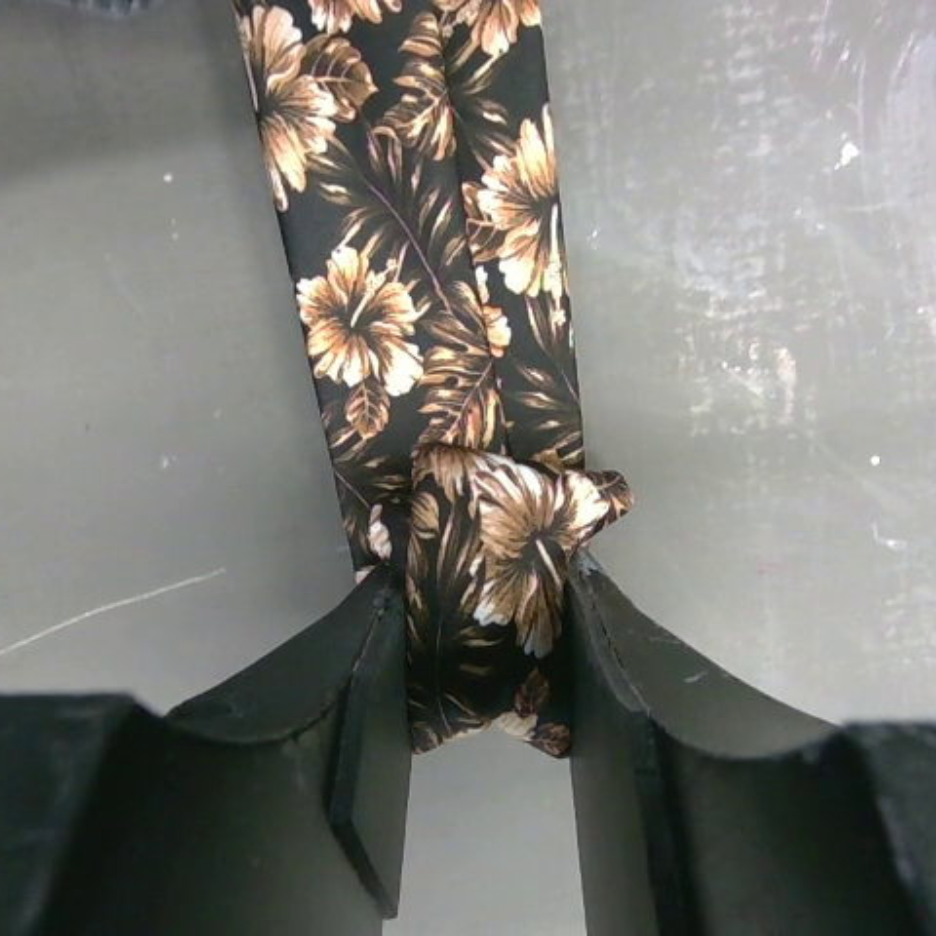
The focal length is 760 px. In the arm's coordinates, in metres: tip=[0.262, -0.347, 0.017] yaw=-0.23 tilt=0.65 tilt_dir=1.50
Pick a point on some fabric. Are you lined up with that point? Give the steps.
Fabric: pixel (400, 108)
Where the gripper would land if lowered straight down: (490, 567)
Error right in the image ≈ -0.014 m
Error up in the image ≈ 0.082 m
Image right, in the arm's axes = (cos(yaw), sin(yaw)) = (cos(-0.23), sin(-0.23)) = (0.974, -0.228)
Image up, in the arm's axes = (-sin(yaw), cos(yaw)) = (0.228, 0.974)
Move = error right · image right + error up · image up = -0.014 · (0.974, -0.228) + 0.082 · (0.228, 0.974) = (0.005, 0.083) m
New position = tip + move = (0.262, -0.347) + (0.005, 0.083) = (0.267, -0.264) m
Length of the move = √(0.005² + 0.083²) = 0.083 m
Lined up (within 0.02 m)? 0.083 ≥ 0.02, so no
